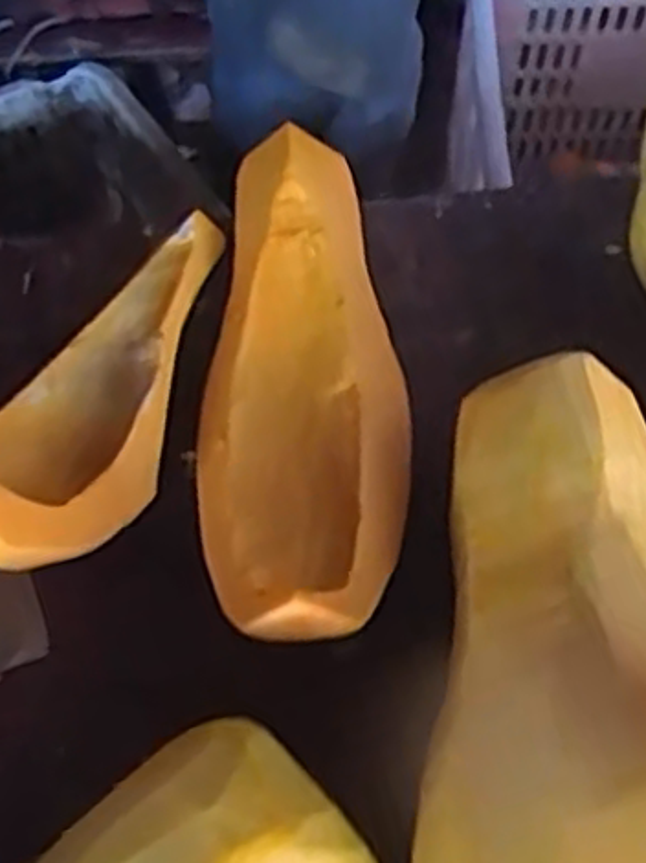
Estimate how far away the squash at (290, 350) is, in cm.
54.6
